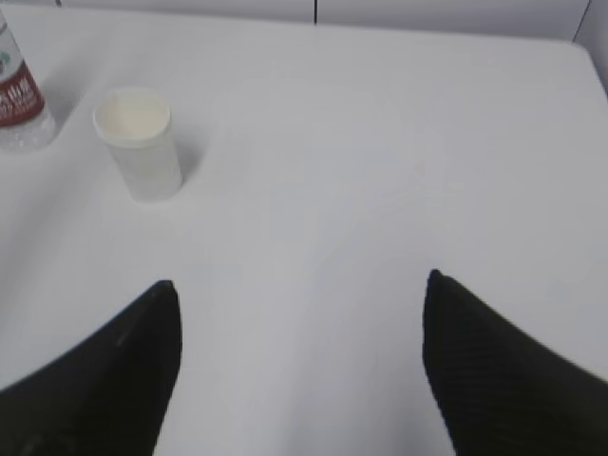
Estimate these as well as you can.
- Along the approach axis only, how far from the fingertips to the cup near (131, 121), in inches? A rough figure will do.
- That'd be 14 in.
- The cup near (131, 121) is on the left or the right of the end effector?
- For the cup near (131, 121), it's left.
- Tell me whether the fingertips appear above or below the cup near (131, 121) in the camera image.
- The fingertips appear below the cup near (131, 121) in the camera image.
